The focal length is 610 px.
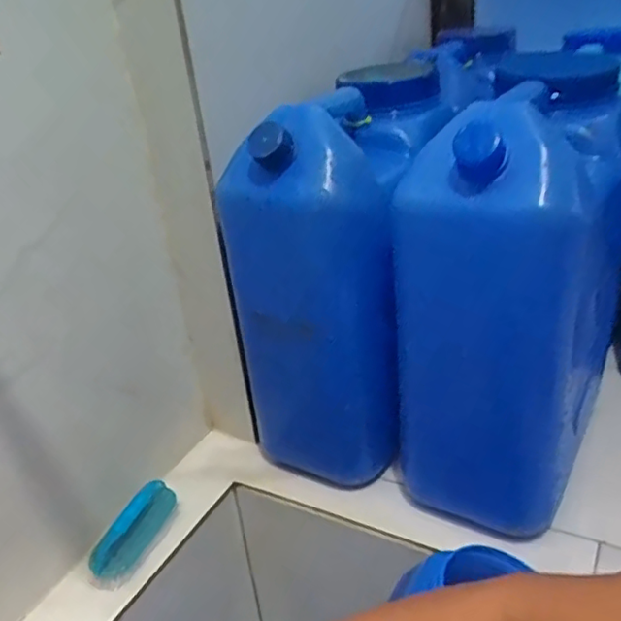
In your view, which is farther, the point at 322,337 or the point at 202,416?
the point at 202,416

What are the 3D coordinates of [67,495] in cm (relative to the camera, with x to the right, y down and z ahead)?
(-25.2, 19.1, 63.6)

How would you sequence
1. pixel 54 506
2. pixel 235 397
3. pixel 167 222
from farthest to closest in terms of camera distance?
pixel 235 397
pixel 167 222
pixel 54 506

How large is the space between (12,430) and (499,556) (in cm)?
46.3

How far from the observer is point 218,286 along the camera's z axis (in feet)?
2.350

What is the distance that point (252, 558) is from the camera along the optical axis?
2.631 ft

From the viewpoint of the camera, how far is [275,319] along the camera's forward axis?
635 millimetres

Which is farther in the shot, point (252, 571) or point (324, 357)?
point (252, 571)

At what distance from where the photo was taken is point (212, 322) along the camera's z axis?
0.749m

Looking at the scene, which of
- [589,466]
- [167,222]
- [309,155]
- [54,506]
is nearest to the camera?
[309,155]

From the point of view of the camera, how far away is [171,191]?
2.202 feet

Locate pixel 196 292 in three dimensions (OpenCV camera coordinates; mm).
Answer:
(-136, -21, 731)

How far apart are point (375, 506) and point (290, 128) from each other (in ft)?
1.370

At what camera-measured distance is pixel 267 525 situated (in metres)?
0.757

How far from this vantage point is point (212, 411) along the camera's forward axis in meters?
0.820

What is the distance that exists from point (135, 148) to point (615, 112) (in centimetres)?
49.3

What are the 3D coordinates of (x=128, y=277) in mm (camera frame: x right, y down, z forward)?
(-223, -41, 752)

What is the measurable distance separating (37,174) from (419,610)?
61.9 cm

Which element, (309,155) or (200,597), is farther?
(200,597)

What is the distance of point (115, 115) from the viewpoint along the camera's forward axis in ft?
2.140

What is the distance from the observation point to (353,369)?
25.23 inches

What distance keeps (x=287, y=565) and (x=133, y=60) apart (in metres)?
0.607

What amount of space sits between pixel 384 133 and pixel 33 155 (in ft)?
1.316
